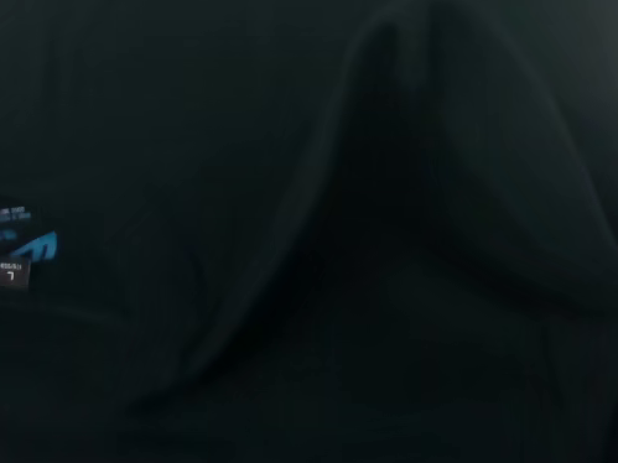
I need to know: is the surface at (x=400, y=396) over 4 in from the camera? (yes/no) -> Yes.
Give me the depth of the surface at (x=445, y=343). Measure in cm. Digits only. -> 24.7
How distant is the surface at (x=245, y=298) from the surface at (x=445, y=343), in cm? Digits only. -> 7.9
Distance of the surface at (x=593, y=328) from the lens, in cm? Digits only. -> 23.1
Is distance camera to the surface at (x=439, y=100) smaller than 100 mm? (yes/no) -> No.
